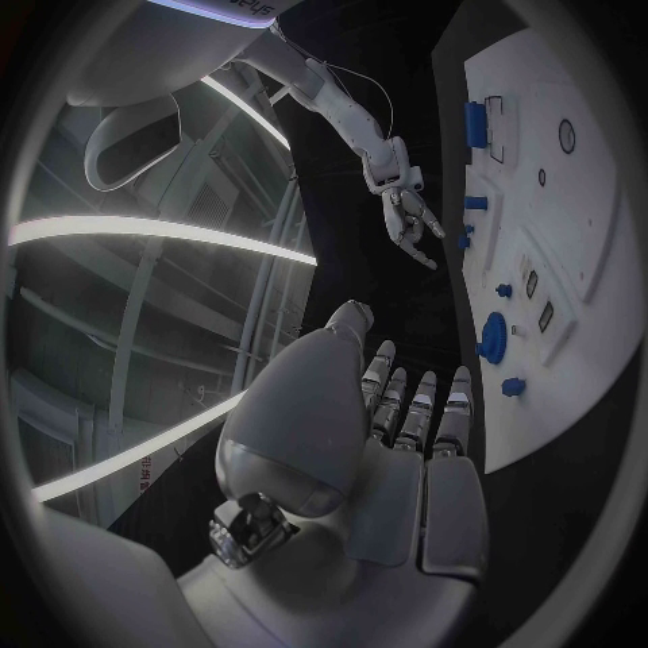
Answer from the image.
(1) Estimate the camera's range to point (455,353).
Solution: ~84.9 centimetres
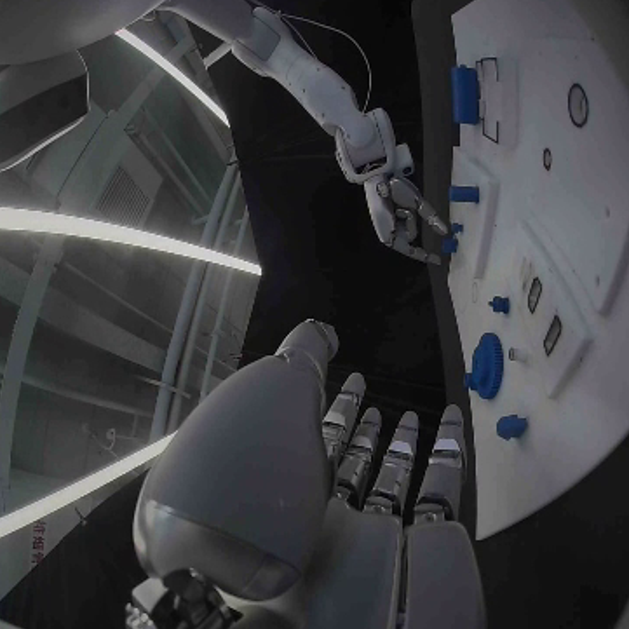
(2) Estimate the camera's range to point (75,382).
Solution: ~131.5 centimetres
